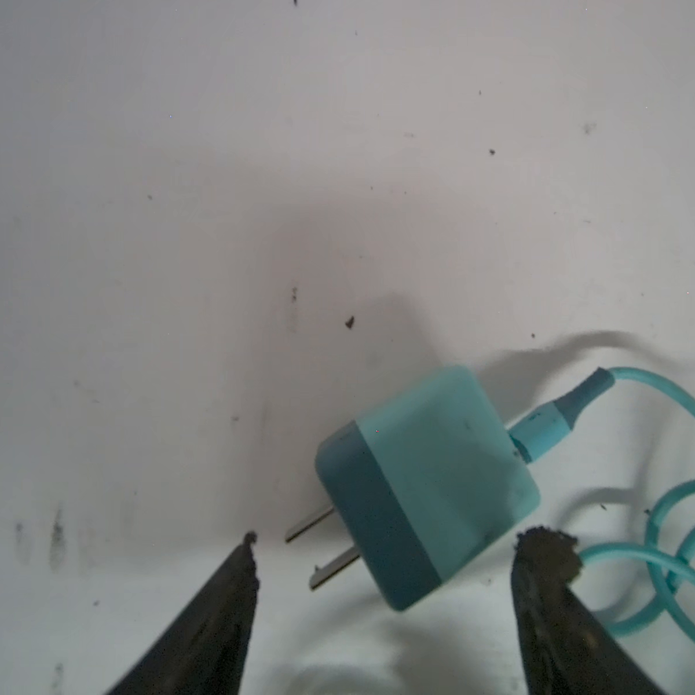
(1) Align with the teal charger seen at (474, 493): left or right?
Solution: Right.
(2) gripper cam: up or down to line up with the teal charger seen at (474, 493)?
Solution: Up.
(3) Along the approach direction, how far must the gripper still advance to reach the teal charger seen at (474, 493)?
Solution: 0.005 m.
